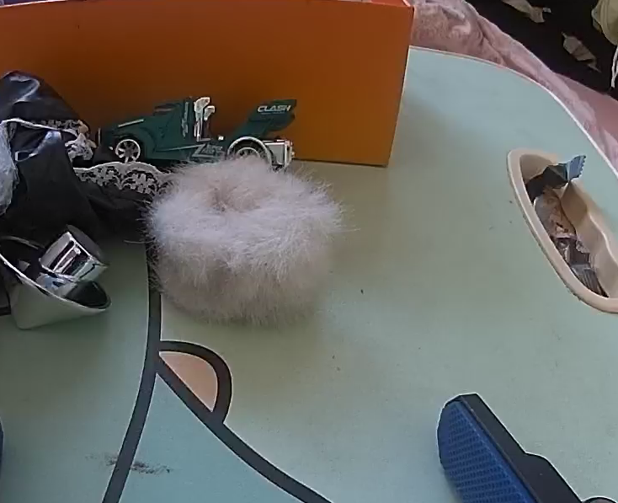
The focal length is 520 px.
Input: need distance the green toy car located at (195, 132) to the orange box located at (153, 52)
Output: 38mm
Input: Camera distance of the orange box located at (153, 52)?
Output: 185mm
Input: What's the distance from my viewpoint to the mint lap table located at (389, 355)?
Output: 149mm
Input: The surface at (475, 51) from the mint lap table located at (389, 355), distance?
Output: 768mm
